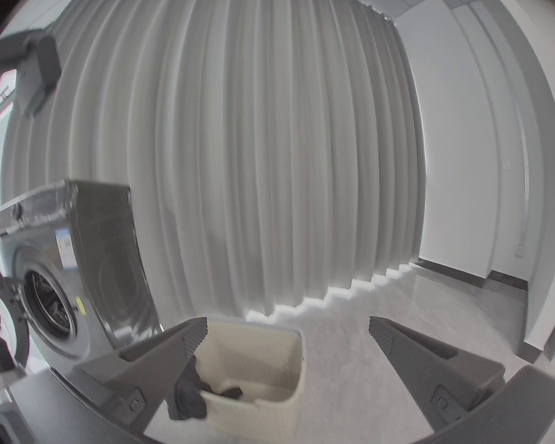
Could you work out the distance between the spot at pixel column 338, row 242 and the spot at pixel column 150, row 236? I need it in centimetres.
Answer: 110 centimetres.
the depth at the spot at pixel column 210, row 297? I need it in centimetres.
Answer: 92 centimetres.
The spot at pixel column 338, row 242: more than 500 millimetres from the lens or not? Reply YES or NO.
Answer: YES.
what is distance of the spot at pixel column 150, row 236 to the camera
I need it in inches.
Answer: 29 inches.
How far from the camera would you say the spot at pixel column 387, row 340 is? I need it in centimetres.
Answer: 7 centimetres.
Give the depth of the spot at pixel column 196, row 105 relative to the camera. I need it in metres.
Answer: 0.76 metres.
